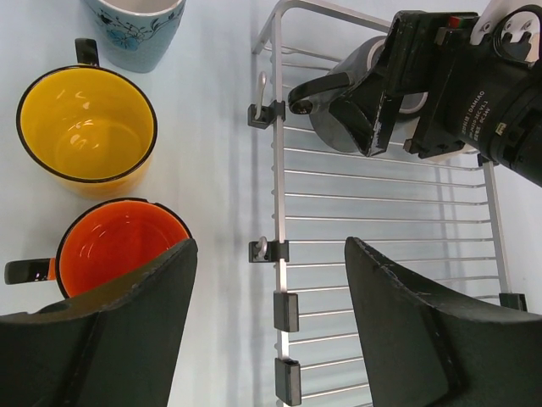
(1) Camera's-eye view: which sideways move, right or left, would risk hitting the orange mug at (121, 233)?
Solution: Left
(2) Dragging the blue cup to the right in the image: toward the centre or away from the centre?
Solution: Toward the centre
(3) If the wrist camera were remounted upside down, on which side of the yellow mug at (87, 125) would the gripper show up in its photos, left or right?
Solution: Left
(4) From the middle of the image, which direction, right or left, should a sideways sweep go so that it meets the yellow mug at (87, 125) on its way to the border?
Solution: Left
